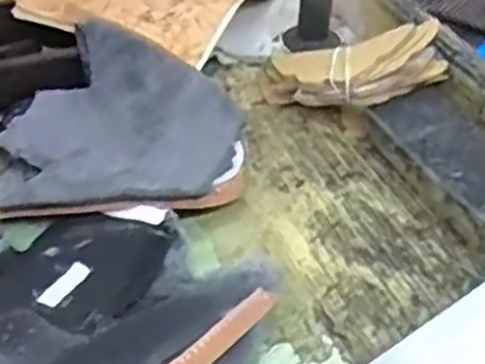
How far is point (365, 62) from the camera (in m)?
0.669
